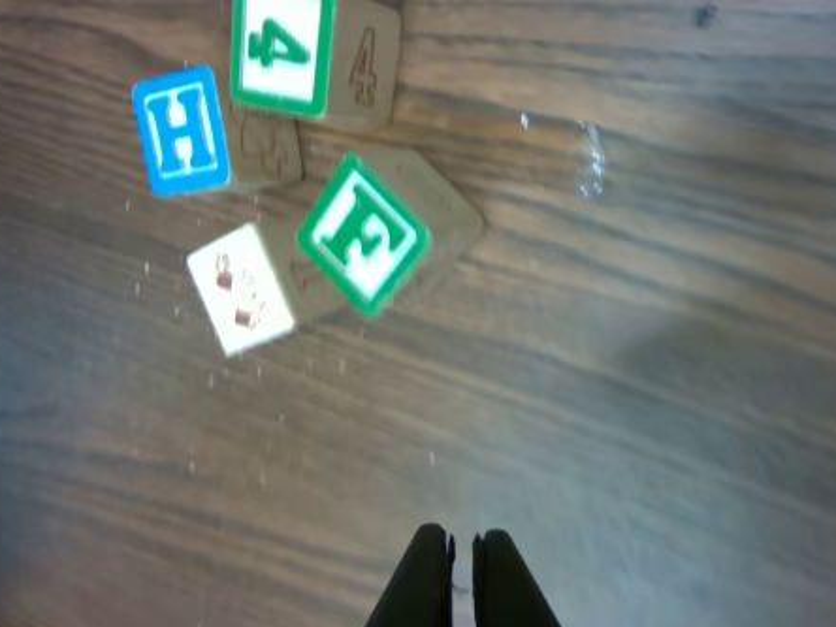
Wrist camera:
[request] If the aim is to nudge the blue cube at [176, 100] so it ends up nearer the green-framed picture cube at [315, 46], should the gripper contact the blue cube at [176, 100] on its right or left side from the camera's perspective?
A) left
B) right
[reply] A
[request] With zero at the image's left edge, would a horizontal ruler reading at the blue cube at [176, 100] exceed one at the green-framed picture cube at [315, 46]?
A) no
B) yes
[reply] A
